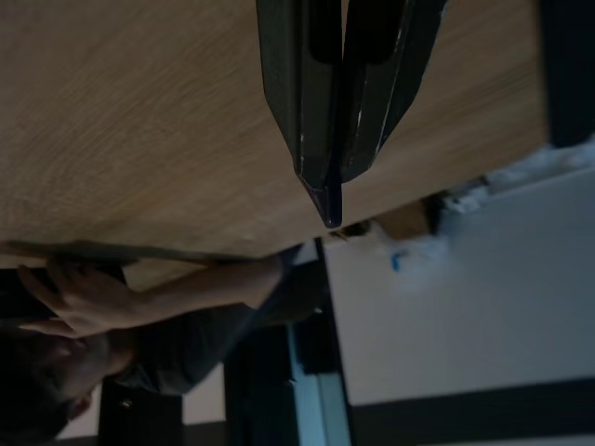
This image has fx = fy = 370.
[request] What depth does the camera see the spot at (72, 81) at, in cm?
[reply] 24.2 cm
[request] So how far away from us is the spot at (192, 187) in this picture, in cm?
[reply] 38.8 cm
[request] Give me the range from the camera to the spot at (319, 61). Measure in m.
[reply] 0.065 m
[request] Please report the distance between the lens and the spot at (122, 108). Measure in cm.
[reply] 27.0 cm
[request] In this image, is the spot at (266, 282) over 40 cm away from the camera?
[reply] Yes
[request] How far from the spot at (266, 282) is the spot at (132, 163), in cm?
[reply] 37.8 cm
